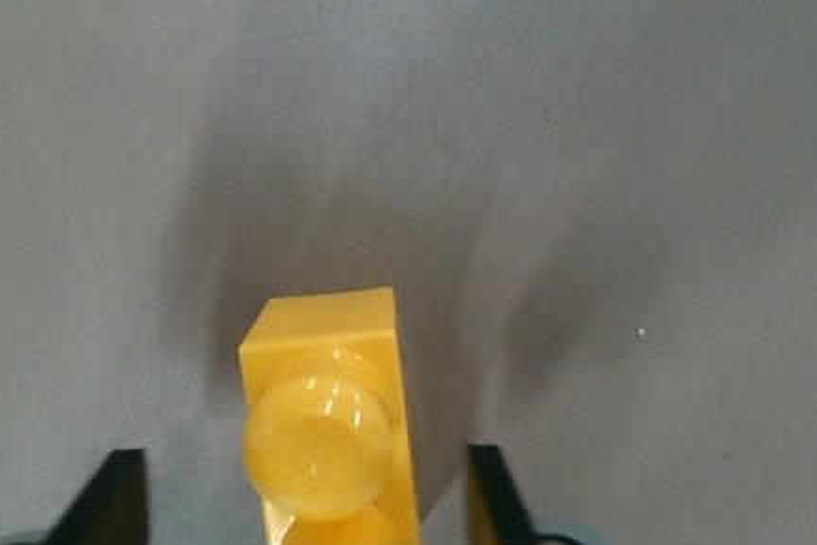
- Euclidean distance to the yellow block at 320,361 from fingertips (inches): 1.7
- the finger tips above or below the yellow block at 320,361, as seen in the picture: below
